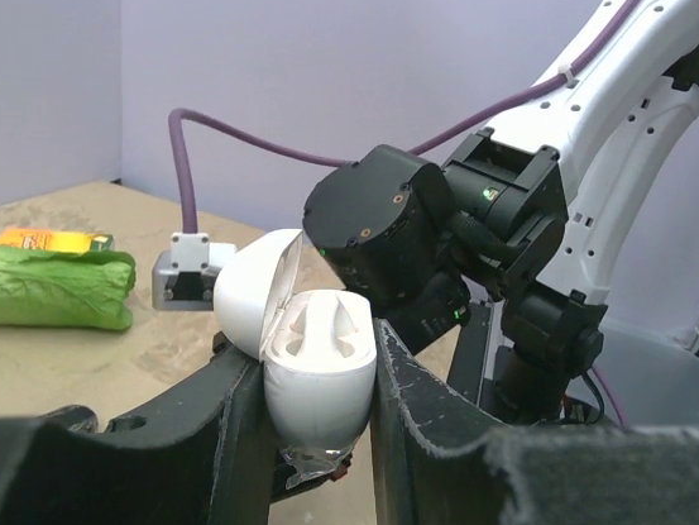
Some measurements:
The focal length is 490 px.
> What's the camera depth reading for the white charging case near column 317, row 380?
The white charging case near column 317, row 380 sits about 9.6 cm away.
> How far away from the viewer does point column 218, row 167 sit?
Estimated at 88.0 cm.
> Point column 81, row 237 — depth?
Maybe 59.6 cm.
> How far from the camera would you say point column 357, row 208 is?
Depth: 23.4 cm.
